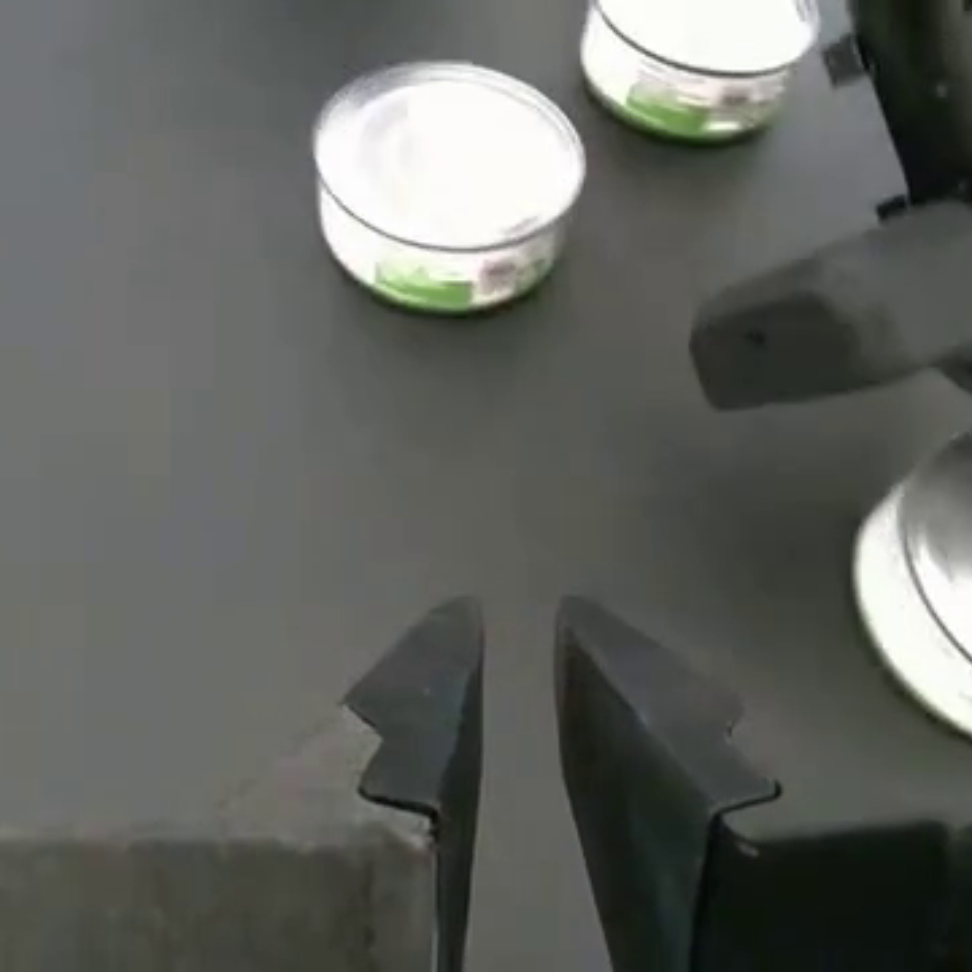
The width across the lid at (449, 157) works out to 8.5 cm.
distance from the green label at (409, 284) to the lid at (449, 157) is roughly 4.3 cm
